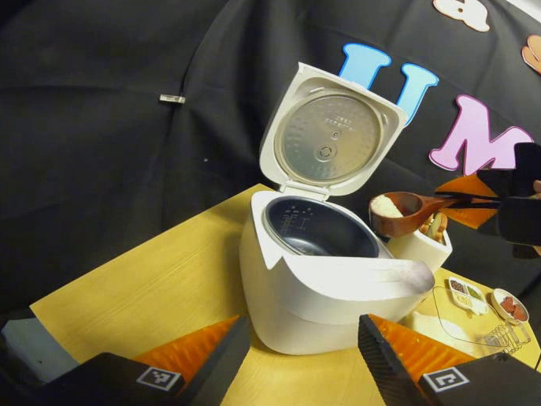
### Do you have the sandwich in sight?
No

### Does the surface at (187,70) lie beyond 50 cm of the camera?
Yes

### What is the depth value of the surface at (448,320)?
42.8 cm

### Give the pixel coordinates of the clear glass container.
I can't tell, because I don't see any clear glass container.

